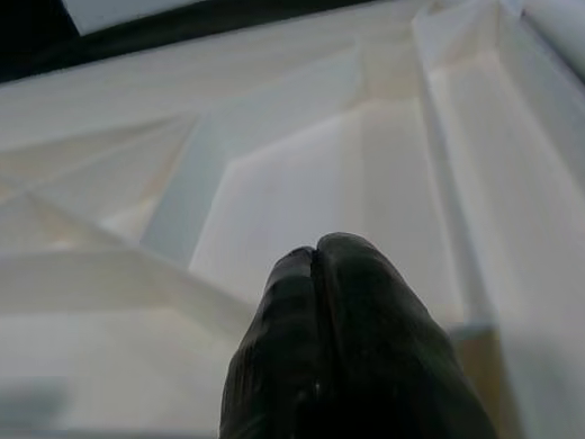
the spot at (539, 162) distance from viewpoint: 15.3 cm
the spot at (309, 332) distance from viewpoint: 6.6 cm
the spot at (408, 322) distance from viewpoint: 6.7 cm
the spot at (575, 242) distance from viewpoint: 12.4 cm
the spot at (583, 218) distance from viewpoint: 12.9 cm
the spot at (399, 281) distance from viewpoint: 7.6 cm
